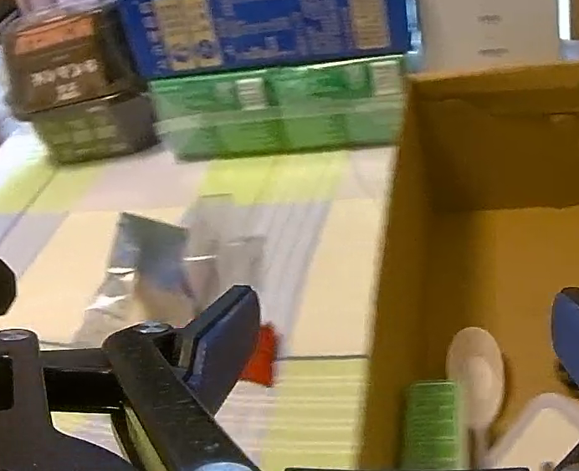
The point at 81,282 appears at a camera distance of 0.538 m.
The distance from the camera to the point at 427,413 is 0.294 m.
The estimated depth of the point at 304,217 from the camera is 0.536 m.
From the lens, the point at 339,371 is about 0.405 m away.
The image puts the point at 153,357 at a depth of 0.090 m.
